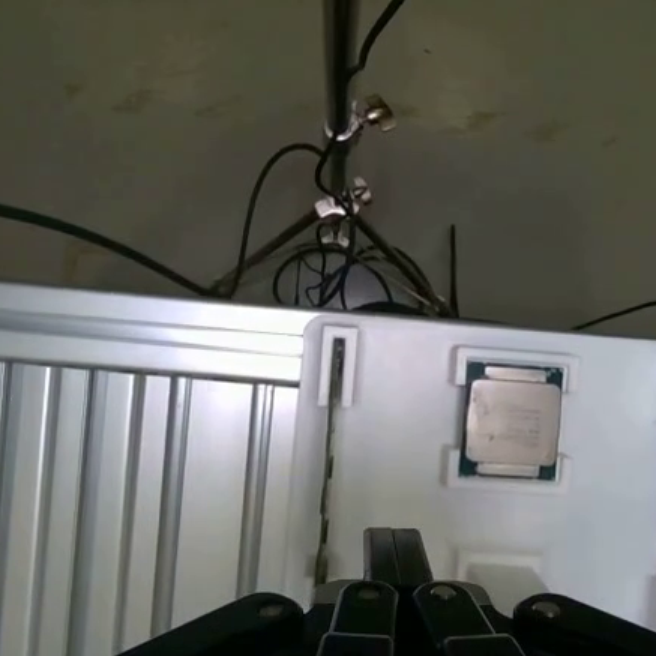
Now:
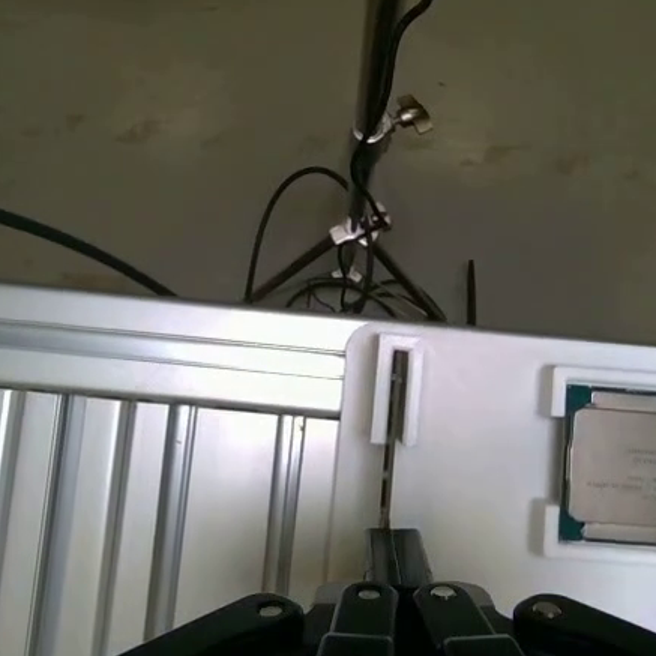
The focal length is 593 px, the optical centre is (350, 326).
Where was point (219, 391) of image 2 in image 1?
[208, 366]
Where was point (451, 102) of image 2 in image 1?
[436, 70]
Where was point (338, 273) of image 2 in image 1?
[328, 239]
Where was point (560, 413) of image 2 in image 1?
[462, 382]
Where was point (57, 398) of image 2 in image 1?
[86, 372]
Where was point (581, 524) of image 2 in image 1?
[475, 463]
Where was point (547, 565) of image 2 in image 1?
[450, 493]
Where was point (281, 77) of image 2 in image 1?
[270, 45]
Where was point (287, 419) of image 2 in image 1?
[261, 387]
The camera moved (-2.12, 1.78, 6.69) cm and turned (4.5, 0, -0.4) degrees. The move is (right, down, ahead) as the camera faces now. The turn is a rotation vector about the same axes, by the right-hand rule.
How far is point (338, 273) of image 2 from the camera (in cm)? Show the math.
Match in image 1: (328, 239)
Lens distortion: small
With the camera's turn undone = (328, 239) rotated by (-4.5, 0, 0.4) degrees = (329, 286)
Disparity in y = 286 - 273 = 13 px
Pixels from centre = 286 - 326 = -40 px
Depth = (focal length × move down - pixels from centre × move ahead) / disparity = (593 × 1.78 - (-40) × 6.69) / 13 = (1055.54 - (-267.6)) / 13 = 1323.14 / 13 = 101.8 cm
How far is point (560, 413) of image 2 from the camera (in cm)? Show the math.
Match in image 1: (462, 382)
Lens distortion: small
With the camera's turn undone = (462, 382) rotated by (-4.5, 0, 0.4) degrees = (463, 430)
Disparity in x = 463 - 560 = -97 px
Pixels from centre = 463 - 350 = 113 px
Depth = (focal length × move right - pixels from centre × move ahead) / disparity = (593 × (-2.12) - 113 × 6.69) / (-97) = (-1257.16 - 755.97) / (-97) = -2013.13 / (-97) = 20.8 cm
